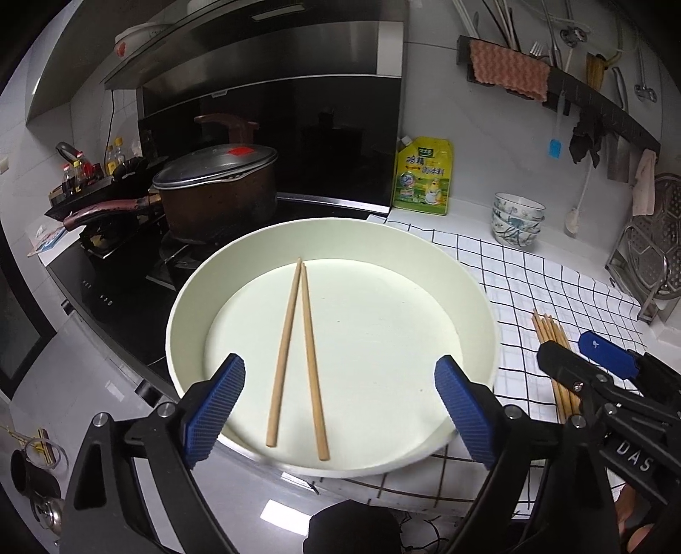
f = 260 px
- Please report the distance between the lens and the spot at pixel (491,397). (Unit: mm) Number only.
= 76
- How far is the spot at pixel (320,206) from me, looking through this camera? (Unit: mm) Number only.
= 565
- Does the spot at pixel (355,447) or the spot at pixel (479,360) sit farther from the camera?
= spot at pixel (479,360)
- At what distance from the camera does the spot at pixel (388,72) appear? (Unit: mm) Number only.
= 367
- Depth-wise, how much farther is the spot at pixel (390,82) than the spot at pixel (167,476)? (Unit: mm) Number only.
= 338
- What is the Euclidean distance between the spot at pixel (390,82) and the spot at pixel (388,72)? (Unit: mm) Number only.
= 22
